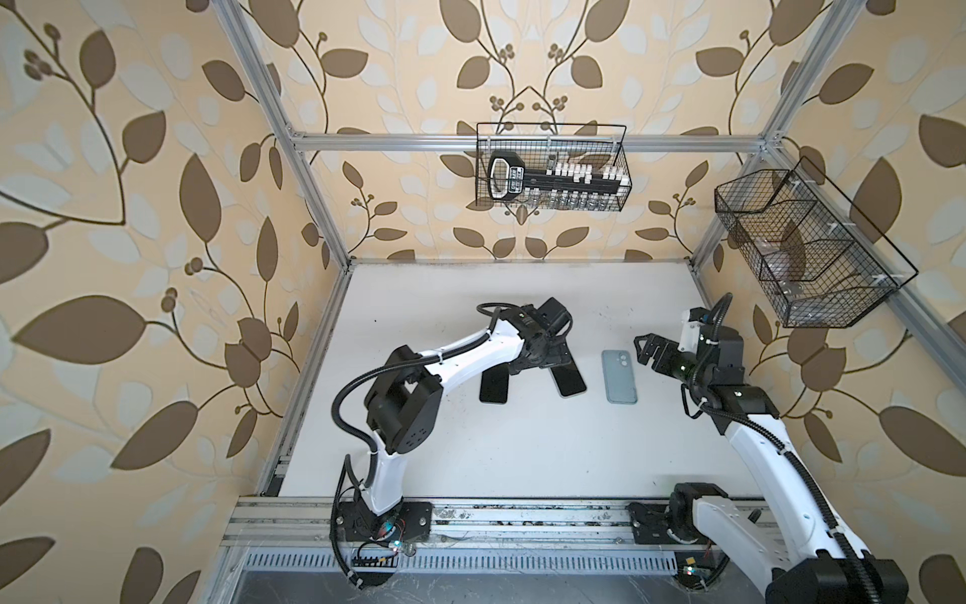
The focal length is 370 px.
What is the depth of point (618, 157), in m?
0.941
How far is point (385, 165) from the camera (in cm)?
99.7
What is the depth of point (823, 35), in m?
0.748
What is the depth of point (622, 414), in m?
0.918
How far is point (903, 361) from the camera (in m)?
0.630
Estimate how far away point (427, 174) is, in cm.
101.8
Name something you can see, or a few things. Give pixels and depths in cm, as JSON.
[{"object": "aluminium frame bars", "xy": [300, 145], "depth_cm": 94.2}, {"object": "black tool with white bits", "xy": [508, 176], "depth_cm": 84.8}, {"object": "aluminium front rail", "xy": [264, 538], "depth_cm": 74.2}]
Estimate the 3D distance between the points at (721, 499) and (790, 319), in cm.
34.2
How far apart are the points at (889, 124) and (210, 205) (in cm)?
126.2
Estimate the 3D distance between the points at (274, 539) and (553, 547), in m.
0.559
